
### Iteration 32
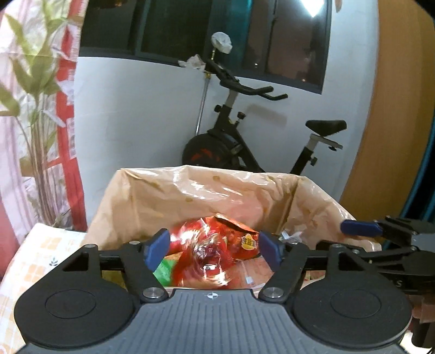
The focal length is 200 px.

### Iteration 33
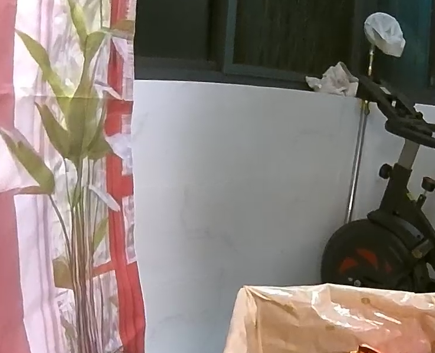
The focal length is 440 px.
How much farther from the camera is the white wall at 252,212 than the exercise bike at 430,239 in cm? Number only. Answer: 21.8
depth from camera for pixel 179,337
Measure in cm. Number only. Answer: 140.8
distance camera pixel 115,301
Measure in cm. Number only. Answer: 85.5
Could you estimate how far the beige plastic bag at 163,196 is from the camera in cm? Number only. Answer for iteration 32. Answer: 27.3
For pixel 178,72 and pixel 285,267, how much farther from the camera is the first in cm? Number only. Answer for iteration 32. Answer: 118.1
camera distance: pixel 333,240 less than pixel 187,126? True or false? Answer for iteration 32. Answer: true
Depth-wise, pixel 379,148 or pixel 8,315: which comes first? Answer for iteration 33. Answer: pixel 8,315
